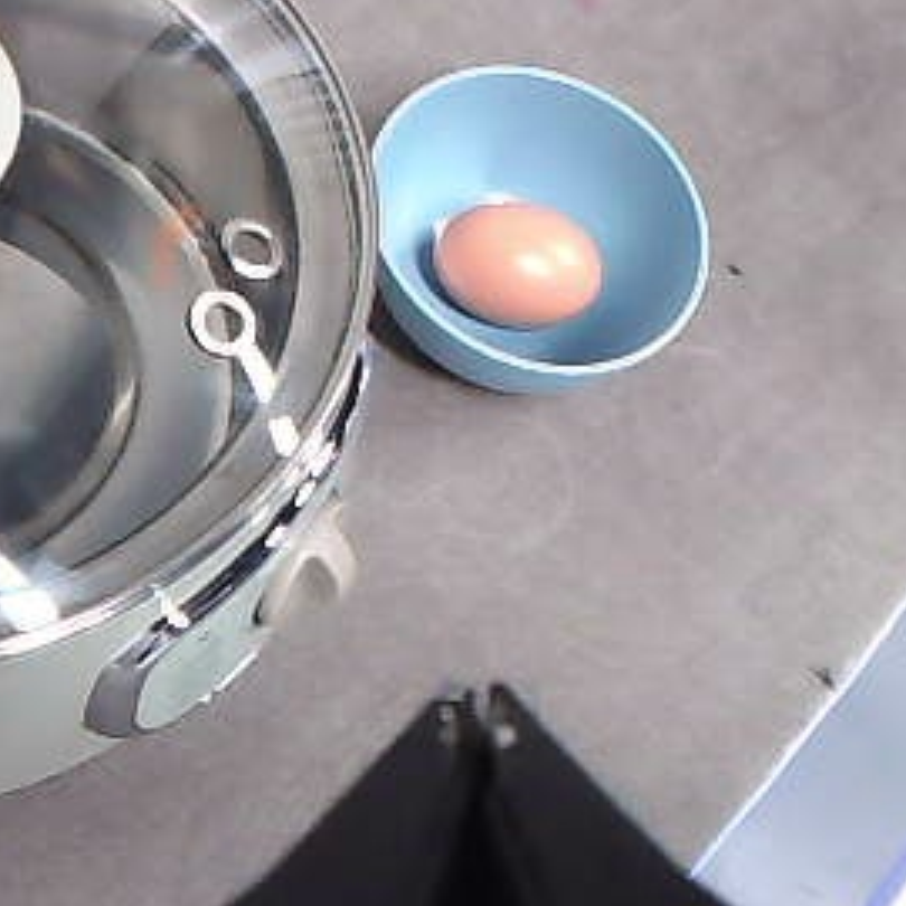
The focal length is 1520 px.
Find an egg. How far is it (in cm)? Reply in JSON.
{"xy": [521, 263], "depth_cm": 50.9}
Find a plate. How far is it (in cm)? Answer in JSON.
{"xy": [656, 213], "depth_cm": 53.2}
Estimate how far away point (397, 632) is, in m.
0.490
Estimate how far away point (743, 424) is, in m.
0.558
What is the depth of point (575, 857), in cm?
9.7
